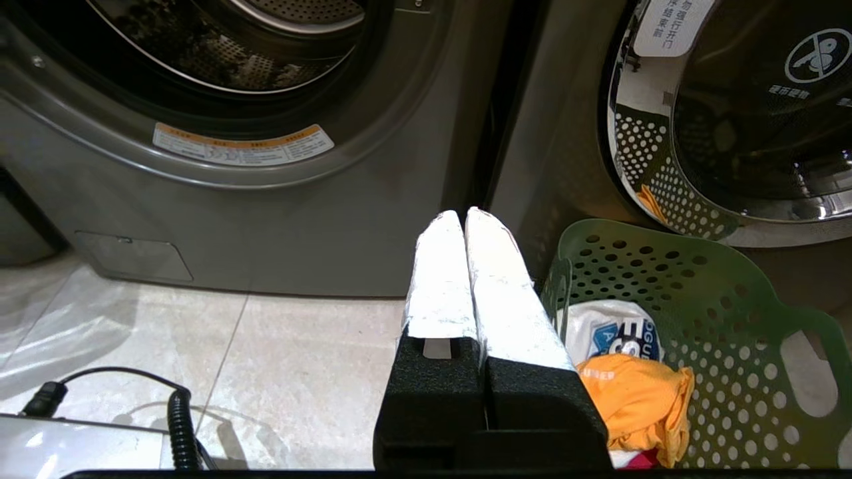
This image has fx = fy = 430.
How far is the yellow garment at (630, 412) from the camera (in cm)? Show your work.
Real span ~ 13.0 cm
Edges: (623, 449), (642, 359)
Apparent span = sqrt((642 - 623)**2 + (449 - 359)**2) = 92 px
Depth = focal length * real span / apparent span = 430 * 13.0 / 92 = 60.8 cm
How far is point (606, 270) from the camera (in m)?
0.67
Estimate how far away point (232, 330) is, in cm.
77.2
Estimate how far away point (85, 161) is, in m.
0.58
